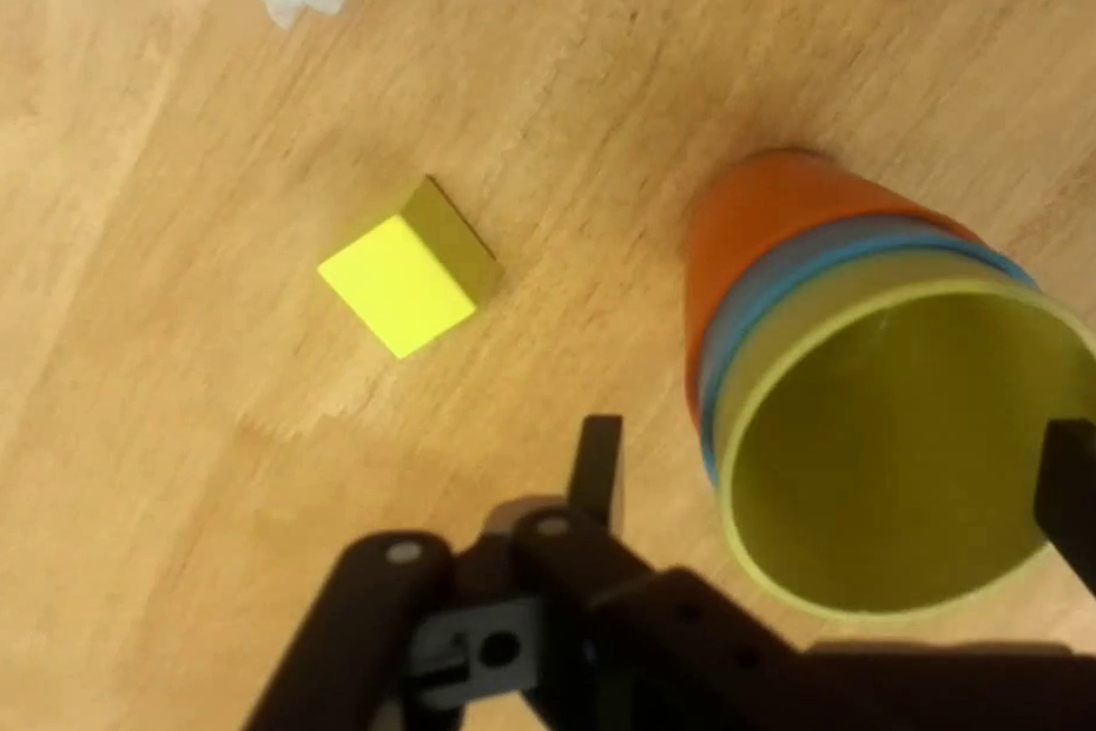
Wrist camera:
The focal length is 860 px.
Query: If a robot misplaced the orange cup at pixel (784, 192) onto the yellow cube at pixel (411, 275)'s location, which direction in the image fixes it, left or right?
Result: Right.
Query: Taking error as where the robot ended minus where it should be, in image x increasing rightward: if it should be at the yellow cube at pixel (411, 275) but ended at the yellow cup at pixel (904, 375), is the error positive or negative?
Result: Positive.
